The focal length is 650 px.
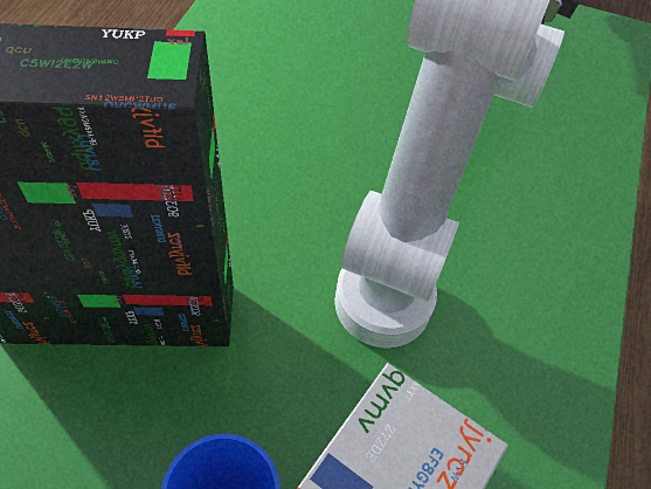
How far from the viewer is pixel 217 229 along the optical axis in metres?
0.439

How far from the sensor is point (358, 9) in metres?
0.813

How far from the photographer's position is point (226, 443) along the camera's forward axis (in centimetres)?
41.4

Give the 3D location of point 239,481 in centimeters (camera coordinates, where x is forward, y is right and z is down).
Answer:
(46.6, -6.2, 17.1)

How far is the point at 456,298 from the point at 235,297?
0.661 ft

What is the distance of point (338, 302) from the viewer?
0.559 metres

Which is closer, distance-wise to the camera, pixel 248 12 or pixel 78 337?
pixel 78 337

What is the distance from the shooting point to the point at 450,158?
43.1 cm

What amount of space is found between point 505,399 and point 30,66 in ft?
1.420

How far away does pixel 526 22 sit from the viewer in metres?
0.364

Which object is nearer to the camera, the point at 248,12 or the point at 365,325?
the point at 365,325

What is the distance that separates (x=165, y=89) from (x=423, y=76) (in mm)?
173

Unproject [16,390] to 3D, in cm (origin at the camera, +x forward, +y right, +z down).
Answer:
(52.3, -25.1, 11.8)

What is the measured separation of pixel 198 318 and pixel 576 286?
13.88 inches

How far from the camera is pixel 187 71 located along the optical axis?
0.330 meters

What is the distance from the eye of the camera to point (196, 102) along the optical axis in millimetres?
324

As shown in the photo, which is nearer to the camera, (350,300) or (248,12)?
(350,300)

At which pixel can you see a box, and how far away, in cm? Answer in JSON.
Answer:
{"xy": [84, 185], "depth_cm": 36.6}
